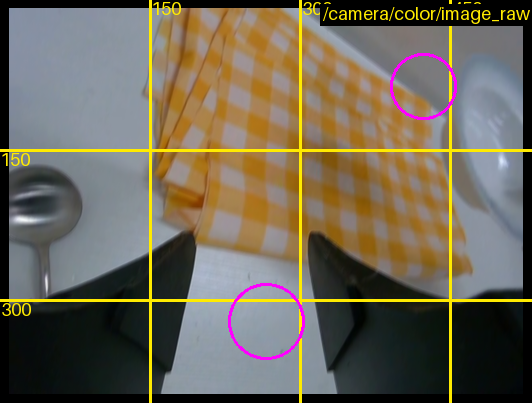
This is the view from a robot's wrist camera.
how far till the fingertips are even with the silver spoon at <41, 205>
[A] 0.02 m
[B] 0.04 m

[B] 0.04 m

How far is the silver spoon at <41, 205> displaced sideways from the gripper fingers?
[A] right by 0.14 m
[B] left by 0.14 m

[B] left by 0.14 m

